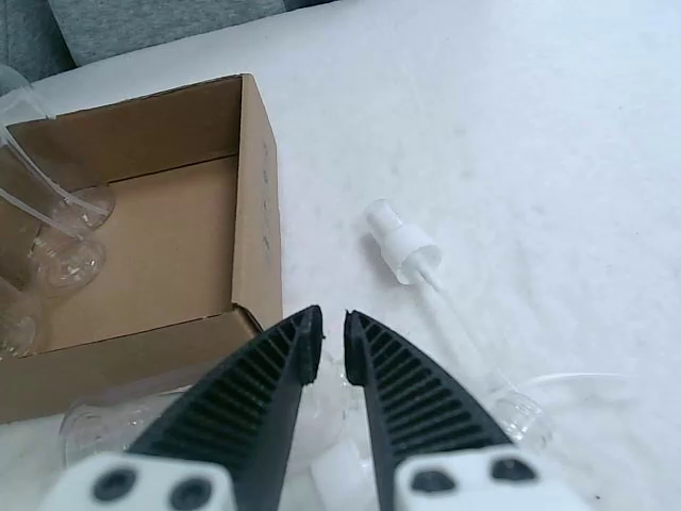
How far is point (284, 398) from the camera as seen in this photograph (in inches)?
4.26

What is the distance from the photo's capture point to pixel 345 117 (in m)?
0.331

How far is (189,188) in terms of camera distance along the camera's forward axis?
0.320m

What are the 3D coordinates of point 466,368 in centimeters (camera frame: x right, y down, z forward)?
(5.1, 5.0, 21.2)

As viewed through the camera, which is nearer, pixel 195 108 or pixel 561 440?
pixel 561 440

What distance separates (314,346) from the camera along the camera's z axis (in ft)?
0.428

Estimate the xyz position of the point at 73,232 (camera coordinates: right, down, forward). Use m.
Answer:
(-0.172, -0.014, 0.299)

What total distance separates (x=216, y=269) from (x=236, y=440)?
0.197m

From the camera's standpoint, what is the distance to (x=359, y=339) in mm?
122

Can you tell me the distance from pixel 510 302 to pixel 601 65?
20.7 centimetres

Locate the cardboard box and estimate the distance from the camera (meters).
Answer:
(256,192), 0.249 meters

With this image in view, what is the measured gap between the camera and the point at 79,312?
269 mm

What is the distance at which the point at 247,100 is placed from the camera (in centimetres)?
27.5

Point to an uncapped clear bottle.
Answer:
[521, 409]

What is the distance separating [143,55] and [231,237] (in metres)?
0.252

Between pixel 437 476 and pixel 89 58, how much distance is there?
0.508 m

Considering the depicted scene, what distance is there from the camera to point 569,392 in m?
0.194

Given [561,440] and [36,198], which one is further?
[36,198]

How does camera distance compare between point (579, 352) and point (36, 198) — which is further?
point (36, 198)
